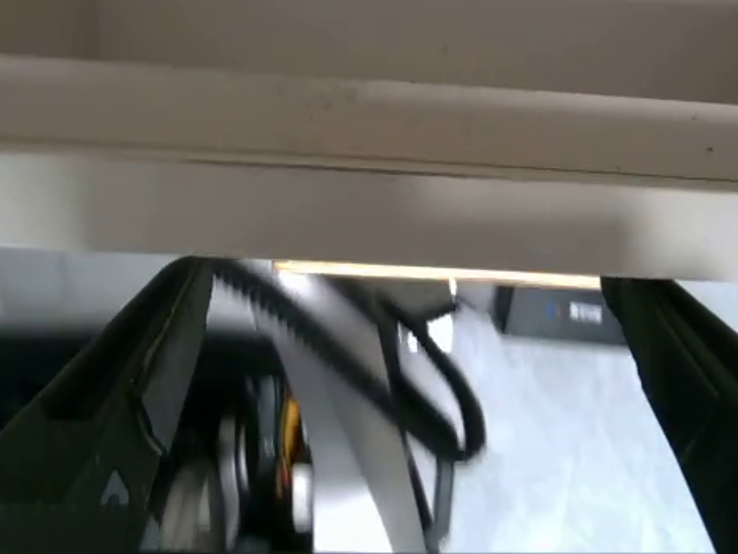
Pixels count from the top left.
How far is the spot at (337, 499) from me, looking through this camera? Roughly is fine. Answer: 49 centimeters
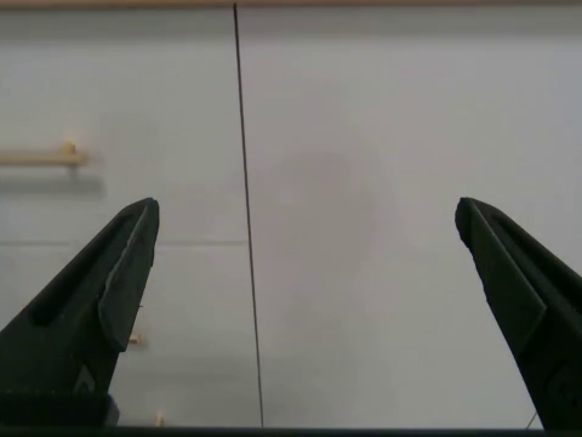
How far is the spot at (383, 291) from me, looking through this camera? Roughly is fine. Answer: 49 centimeters
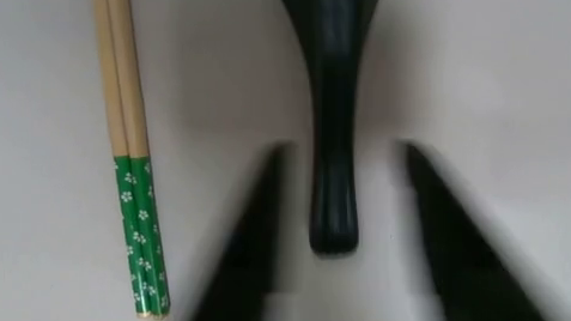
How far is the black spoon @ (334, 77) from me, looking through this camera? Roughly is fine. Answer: 13 centimeters
